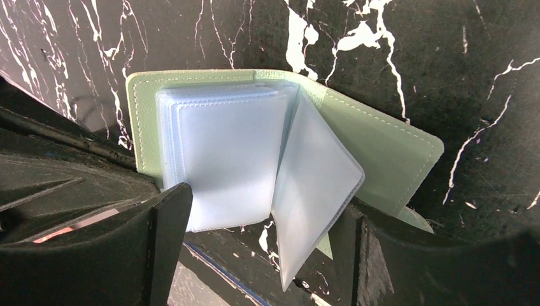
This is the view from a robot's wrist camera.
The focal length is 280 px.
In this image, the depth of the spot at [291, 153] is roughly 144 millimeters.
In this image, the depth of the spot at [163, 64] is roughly 208 millimeters.
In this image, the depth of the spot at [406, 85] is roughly 118 millimeters.
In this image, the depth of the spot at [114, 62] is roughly 247 millimeters.
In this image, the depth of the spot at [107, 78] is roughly 268 millimeters.
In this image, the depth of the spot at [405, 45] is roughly 112 millimeters.
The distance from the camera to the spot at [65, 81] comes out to 334 millimeters.
